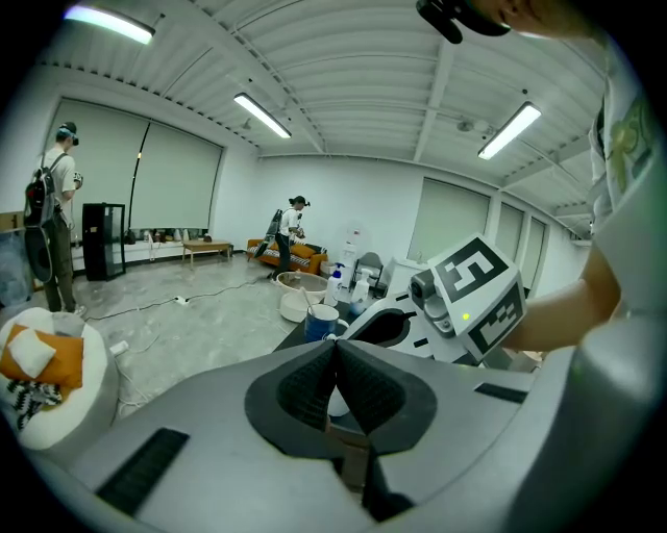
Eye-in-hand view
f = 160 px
does the surface at [224, 357] exceed 5 ft in distance from the camera
Reply YES or NO.
NO

Judge whether the surface at [323, 256] lies more than 5 ft away from the camera. Reply YES or NO.
YES

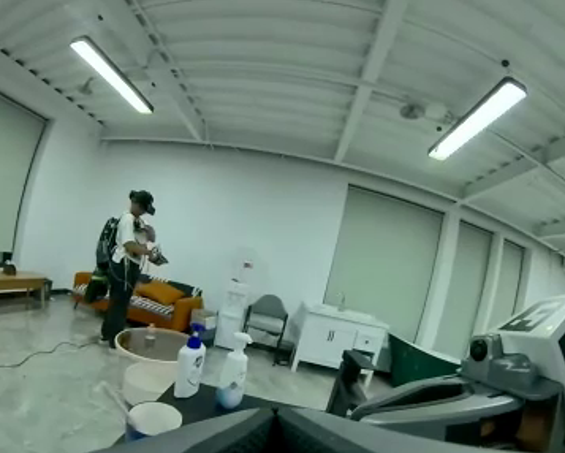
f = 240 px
does the surface at [238, 209] exceed 7 ft in distance from the camera
Reply YES or NO.
YES

Judge whether the surface at [379, 314] lies more than 30 ft away from the camera. Reply YES or NO.
NO

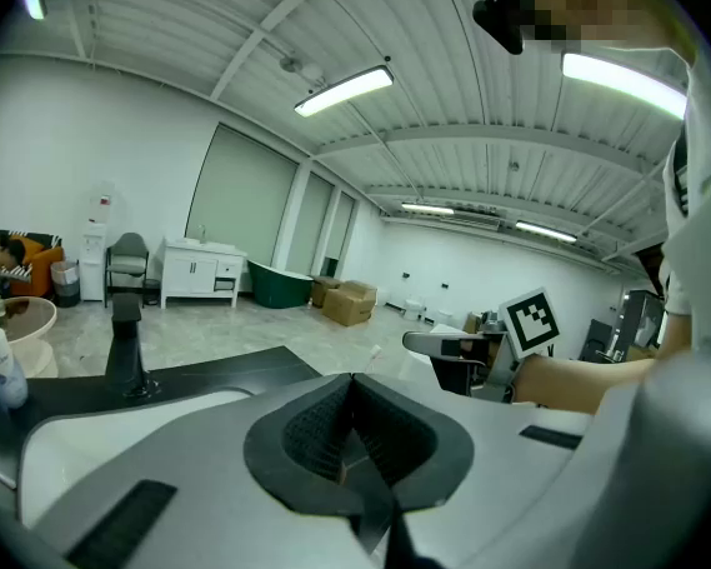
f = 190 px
does the surface at [256, 284] exceed 5 ft in distance from the camera
Reply YES or NO.
YES

Judge whether the surface at [346, 221] lies more than 10 ft away from the camera. Reply YES or NO.
YES

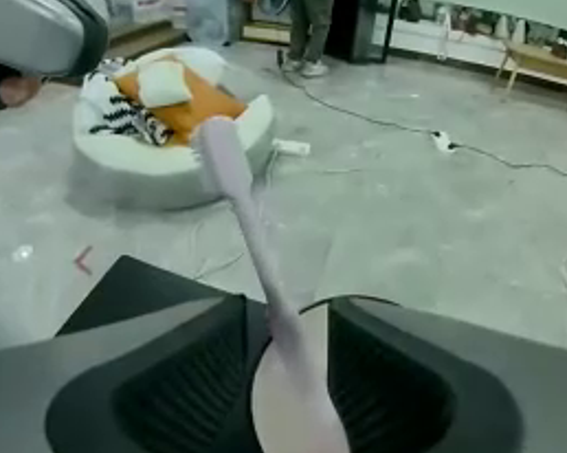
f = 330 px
does the surface at [176, 5] exceed 5 ft in distance from the camera
Reply YES or NO.
YES

Judge whether the surface at [409, 53] lies more than 20 ft away from the camera. Reply YES or NO.
NO

